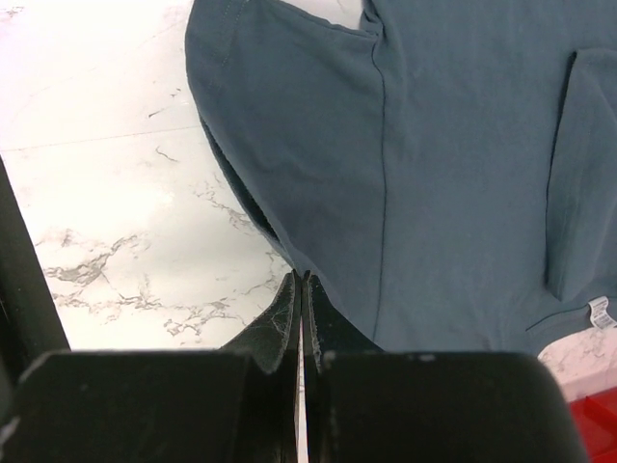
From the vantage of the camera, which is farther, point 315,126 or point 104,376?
point 315,126

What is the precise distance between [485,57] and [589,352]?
1.031ft

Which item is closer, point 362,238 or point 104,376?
point 104,376

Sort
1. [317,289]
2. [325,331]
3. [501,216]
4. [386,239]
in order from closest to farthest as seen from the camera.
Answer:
[325,331] < [317,289] < [386,239] < [501,216]

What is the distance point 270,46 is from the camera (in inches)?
8.12

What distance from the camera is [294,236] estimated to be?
244 mm

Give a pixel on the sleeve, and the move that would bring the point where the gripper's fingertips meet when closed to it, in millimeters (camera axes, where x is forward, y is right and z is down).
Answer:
(290,145), offset (77, -8, -73)

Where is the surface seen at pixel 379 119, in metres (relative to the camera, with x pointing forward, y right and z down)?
(0.232, 0.045, -0.070)

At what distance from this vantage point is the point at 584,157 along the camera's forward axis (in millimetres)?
276

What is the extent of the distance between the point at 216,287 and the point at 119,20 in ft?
0.515

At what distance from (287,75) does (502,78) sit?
0.497 feet

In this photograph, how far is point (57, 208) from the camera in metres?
0.204

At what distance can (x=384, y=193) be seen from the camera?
252 mm

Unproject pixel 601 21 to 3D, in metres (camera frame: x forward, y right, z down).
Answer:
(0.267, 0.210, -0.150)

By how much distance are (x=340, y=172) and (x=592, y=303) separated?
0.281 metres

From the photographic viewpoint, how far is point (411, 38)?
0.226 metres

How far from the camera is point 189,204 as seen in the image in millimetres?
223

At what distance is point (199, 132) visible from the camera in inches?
8.41
